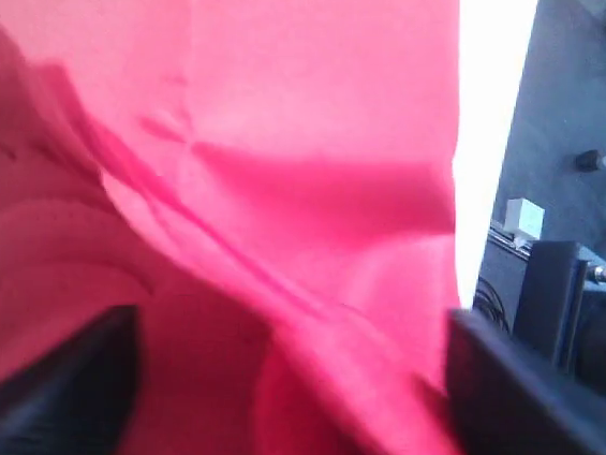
### In this picture, how far from the camera is the point at (536, 46)?
Roughly 157 cm from the viewpoint.

### Figure out whether the point at (496, 138) or the point at (572, 221) is nearer the camera.
the point at (496, 138)

### Okay, the point at (464, 179) versus the point at (2, 252): which one's closer to the camera?
That's the point at (2, 252).

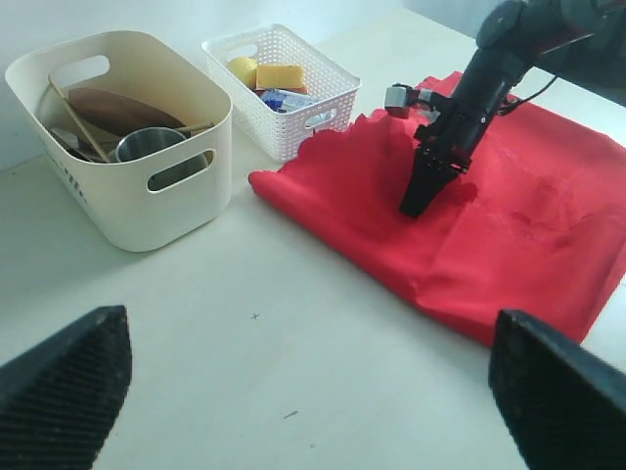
### In this picture, how far from the camera is the brown round plate at (117, 109)?
Roughly 55 cm from the viewpoint.

### Figure out whether the point at (582, 212) or the point at (539, 111) is nearer the camera.
the point at (582, 212)

